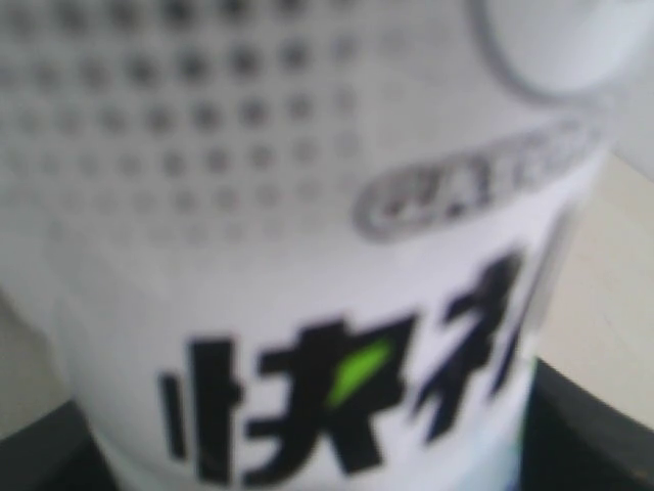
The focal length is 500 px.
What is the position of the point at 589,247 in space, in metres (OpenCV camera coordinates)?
(0.123, 0.009, 0.237)

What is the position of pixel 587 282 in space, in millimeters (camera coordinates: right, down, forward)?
(113, 24, 220)

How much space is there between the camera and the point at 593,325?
0.668 feet

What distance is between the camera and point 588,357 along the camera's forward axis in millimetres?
192

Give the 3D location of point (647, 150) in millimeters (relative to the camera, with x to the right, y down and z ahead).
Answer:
(181, -43, 286)

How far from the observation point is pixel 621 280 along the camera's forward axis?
226mm

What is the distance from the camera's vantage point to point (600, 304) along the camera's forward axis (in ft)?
0.698

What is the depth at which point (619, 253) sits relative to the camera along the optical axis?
0.784 ft

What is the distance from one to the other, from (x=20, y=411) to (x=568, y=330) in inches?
7.35

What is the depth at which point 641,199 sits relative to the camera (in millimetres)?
274

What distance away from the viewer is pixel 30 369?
14.0 cm

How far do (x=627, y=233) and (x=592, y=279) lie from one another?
0.158 ft

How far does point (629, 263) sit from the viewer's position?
0.235 meters

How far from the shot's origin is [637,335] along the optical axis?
0.675 ft

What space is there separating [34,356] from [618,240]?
0.248 metres

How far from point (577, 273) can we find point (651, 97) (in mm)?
126
